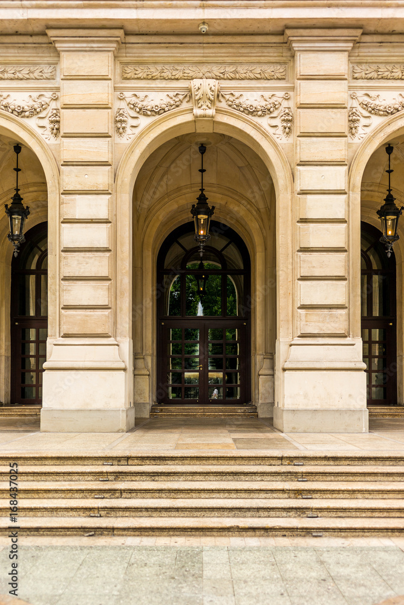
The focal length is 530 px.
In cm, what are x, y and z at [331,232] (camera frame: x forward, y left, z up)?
(926, -227, 122)

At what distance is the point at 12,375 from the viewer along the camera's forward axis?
13.1 m

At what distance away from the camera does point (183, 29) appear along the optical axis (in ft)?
30.8

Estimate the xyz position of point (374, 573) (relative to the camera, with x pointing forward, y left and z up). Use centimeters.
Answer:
(475, -154, -243)

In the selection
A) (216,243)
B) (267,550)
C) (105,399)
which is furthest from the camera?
(216,243)

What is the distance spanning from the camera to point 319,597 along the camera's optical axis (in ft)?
14.3

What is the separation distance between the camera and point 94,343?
9062mm

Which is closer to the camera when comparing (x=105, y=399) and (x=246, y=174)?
(x=105, y=399)

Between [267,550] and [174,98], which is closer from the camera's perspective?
[267,550]

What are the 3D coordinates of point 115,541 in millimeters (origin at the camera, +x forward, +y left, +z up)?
(5484, 892, -2468)

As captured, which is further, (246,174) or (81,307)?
(246,174)

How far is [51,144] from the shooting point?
9453mm

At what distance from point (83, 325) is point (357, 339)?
4.72m

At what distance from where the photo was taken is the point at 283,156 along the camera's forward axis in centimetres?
946

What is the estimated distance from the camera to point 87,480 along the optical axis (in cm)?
647

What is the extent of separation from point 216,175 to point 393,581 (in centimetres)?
976

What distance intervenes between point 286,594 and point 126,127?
308 inches

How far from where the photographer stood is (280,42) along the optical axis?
374 inches

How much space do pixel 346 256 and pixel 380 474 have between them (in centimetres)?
403

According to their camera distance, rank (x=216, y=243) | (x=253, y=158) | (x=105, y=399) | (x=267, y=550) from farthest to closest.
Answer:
(x=216, y=243)
(x=253, y=158)
(x=105, y=399)
(x=267, y=550)

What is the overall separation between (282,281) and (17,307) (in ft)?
23.6

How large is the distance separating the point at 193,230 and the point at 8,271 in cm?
486

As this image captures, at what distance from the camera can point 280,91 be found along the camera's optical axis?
9.55 m
